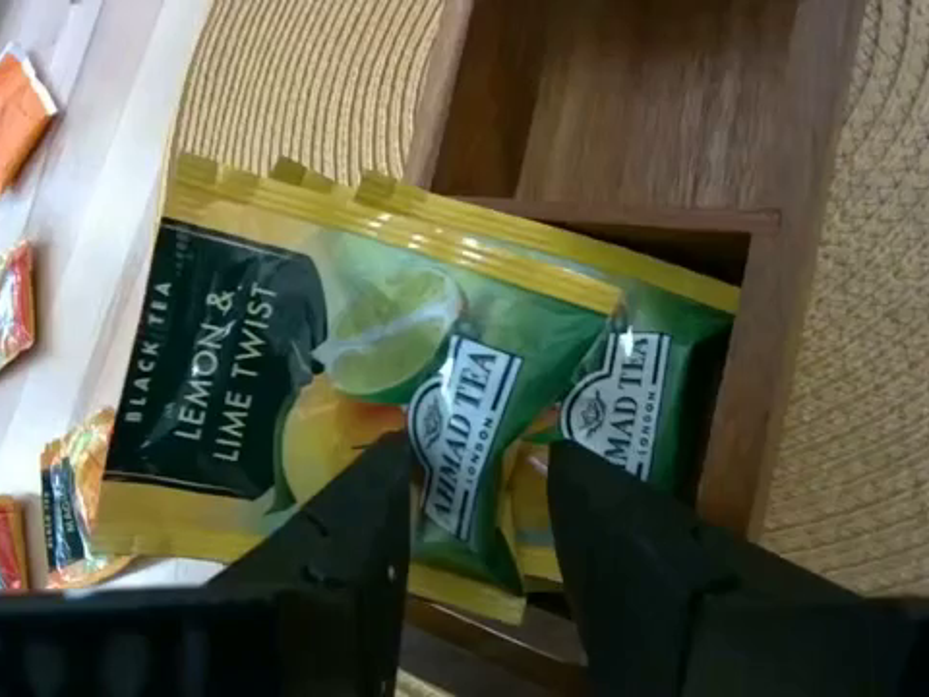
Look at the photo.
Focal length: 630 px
[request] How far into the scene is the top sachet at (287, 370), counting from the camera?
[reply] 4.4 inches
[request] In image space from the wrist cam, does the gripper go up or down toward the top sachet at (287, 370)?
[reply] up
[request] Which way to the top sachet at (287, 370) from the tool tip, left or right?
[reply] left
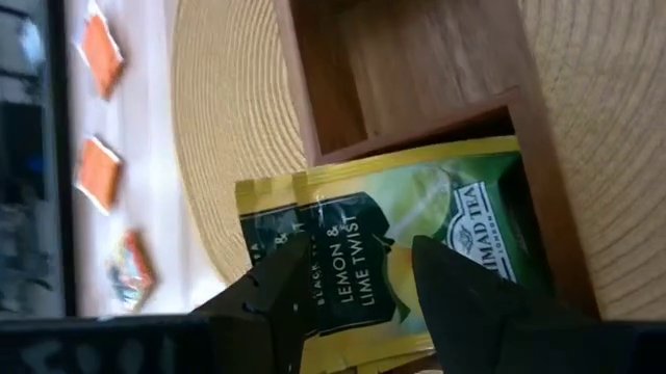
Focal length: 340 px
[request] How far into the scene is the brown three-compartment wooden tray at (417, 62), counting from the camera?
[reply] 6.0 inches
[request] In image space from the wrist cam, does the gripper go up or down toward the green-and-yellow tea sachet at (420, 202)?
[reply] up
[request] Which way to the green-and-yellow tea sachet at (420, 202) from the tool tip, left or right?
[reply] right
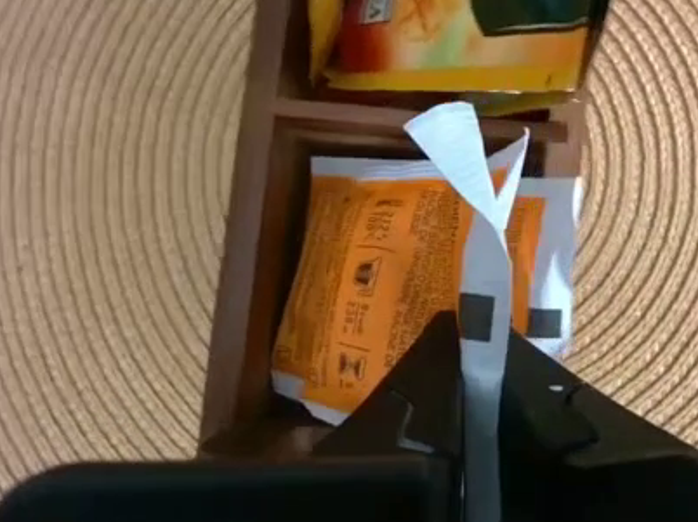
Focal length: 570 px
[request] How far into the scene is the bright orange sachet at (388, 285), counting from the camera?
[reply] 5.0 inches
[request] Which way to the bright orange sachet at (388, 285) from the tool tip, left or right?
[reply] left
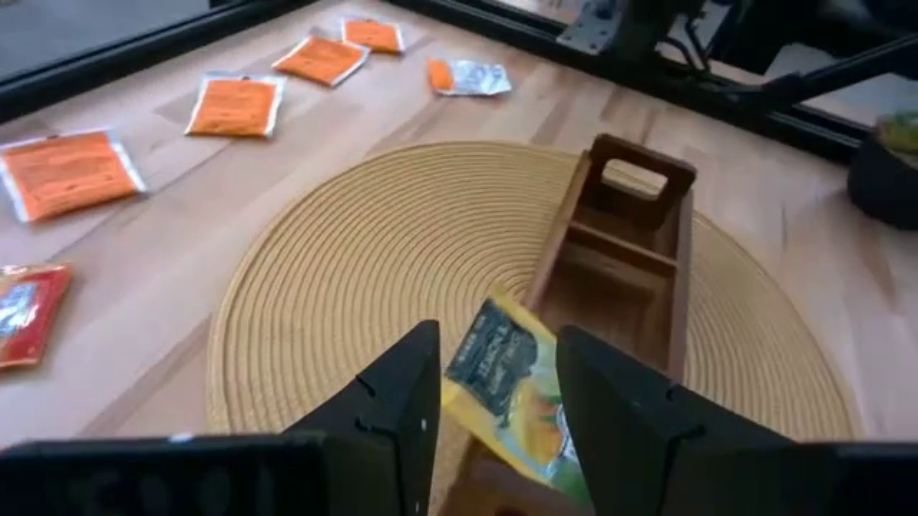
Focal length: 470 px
[request] How far into the scene is the sachet at (505, 386), counting from the camera?
[reply] 6.8 inches
